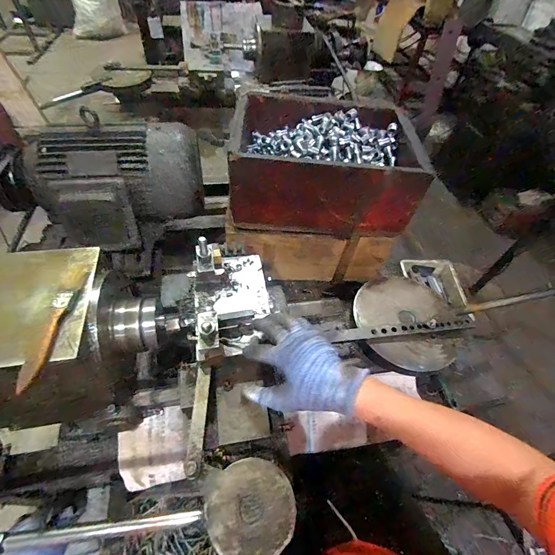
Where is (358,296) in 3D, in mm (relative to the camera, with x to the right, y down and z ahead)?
(150, 34, 586)

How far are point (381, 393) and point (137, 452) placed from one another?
1.380 ft

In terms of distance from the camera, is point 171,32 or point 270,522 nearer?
point 270,522

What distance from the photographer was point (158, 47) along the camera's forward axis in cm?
231.1

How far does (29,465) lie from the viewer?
0.513m

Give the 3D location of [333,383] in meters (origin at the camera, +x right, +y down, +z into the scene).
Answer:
(0.062, 0.118, 0.353)

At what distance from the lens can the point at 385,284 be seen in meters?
0.585

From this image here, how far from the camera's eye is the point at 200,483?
37.0cm

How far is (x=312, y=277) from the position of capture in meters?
0.738

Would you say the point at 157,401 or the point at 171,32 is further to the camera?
the point at 171,32

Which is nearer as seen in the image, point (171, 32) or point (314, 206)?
point (314, 206)

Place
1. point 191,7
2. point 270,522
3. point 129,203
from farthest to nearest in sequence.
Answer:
1. point 191,7
2. point 129,203
3. point 270,522

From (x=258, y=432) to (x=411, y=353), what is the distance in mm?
284

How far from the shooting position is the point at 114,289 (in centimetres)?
65.4

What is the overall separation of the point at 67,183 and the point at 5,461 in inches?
17.61

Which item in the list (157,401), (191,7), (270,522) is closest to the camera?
(270,522)

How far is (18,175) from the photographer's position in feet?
1.983

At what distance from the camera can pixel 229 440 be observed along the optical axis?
406 millimetres

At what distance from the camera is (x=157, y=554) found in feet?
3.036

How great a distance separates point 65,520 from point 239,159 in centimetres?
60.9

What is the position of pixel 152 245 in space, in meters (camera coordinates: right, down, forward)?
(-0.277, -0.070, 0.703)

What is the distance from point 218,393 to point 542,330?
2.339 feet

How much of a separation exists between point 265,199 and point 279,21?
877 millimetres
